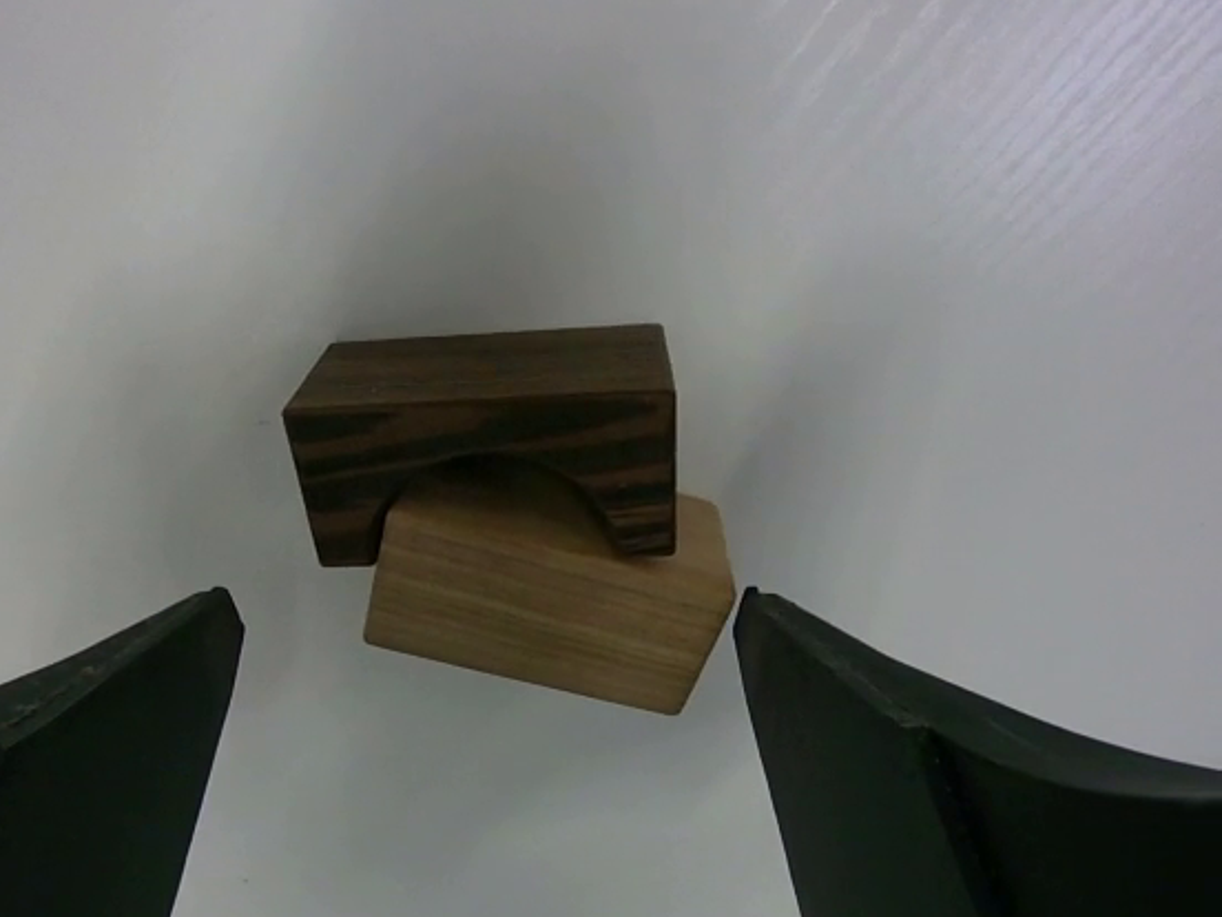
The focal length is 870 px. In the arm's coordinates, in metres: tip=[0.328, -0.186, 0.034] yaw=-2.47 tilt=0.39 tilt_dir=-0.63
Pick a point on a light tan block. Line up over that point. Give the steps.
Light tan block: pixel (547, 605)
Spot straight below the gripper: (482, 614)
Error right in the image ≈ 0.011 m
Error up in the image ≈ 0.004 m
Image right, in the arm's axes = (cos(yaw), sin(yaw)) = (cos(-2.47), sin(-2.47)) = (-0.783, -0.622)
Image up, in the arm's axes = (-sin(yaw), cos(yaw)) = (0.622, -0.783)
Move = error right × image right + error up × image up = 0.011 × (-0.783, -0.622) + 0.004 × (0.622, -0.783) = (-0.006, -0.010) m
Goal = tip + move = (0.328, -0.186) + (-0.006, -0.010) = (0.322, -0.196) m
Length of the move = √((-0.006)² + (-0.010)²) = 0.012 m
Lined up to begin with (within 0.02 m)? 0.012 < 0.02, so yes
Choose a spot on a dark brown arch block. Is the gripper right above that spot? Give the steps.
Dark brown arch block: pixel (481, 428)
Spot straight below the gripper: (482, 614)
Error right in the image ≈ 0.000 m
Error up in the image ≈ 0.036 m
Image right, in the arm's axes = (cos(yaw), sin(yaw)) = (cos(-2.47), sin(-2.47)) = (-0.783, -0.622)
Image up, in the arm's axes = (-sin(yaw), cos(yaw)) = (0.622, -0.783)
Move = error right × image right + error up × image up = 0.000 × (-0.783, -0.622) + 0.036 × (0.622, -0.783) = (0.022, -0.028) m
Goal = tip + move = (0.328, -0.186) + (0.022, -0.028) = (0.350, -0.214) m
Length of the move = √(0.022² + (-0.028)²) = 0.036 m
Lined up (within 0.02 m)? 0.036 ≥ 0.02, so no
